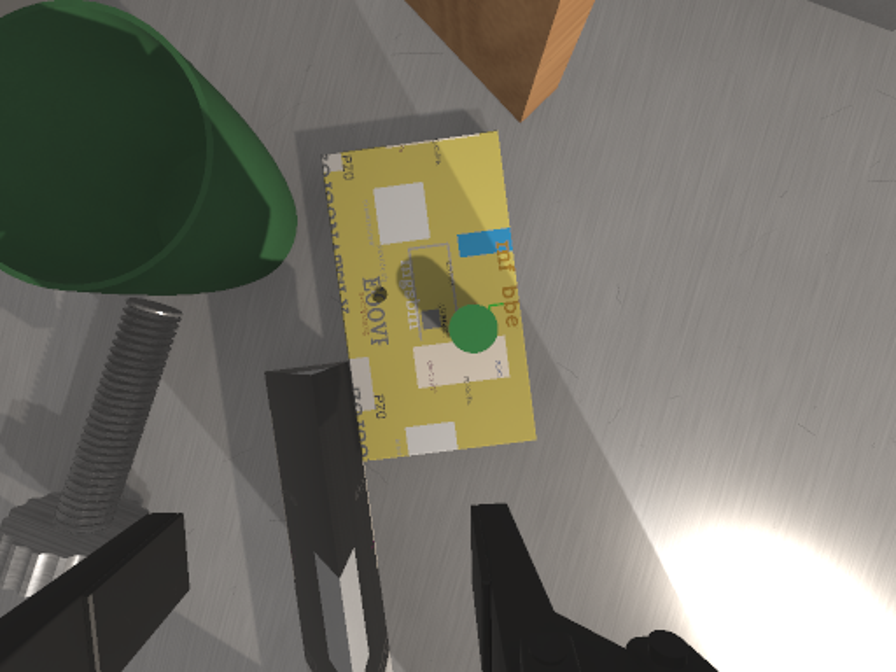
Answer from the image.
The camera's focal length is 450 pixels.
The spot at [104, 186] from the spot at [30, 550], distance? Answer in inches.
4.1 inches
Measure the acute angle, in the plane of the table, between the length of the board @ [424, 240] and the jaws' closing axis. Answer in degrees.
84 degrees
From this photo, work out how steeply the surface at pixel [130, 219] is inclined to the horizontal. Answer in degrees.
81 degrees
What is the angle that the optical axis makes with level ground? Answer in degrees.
88 degrees
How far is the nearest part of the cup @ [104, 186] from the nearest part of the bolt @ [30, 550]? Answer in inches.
0.3 inches
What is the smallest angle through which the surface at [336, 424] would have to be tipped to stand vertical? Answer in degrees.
0 degrees
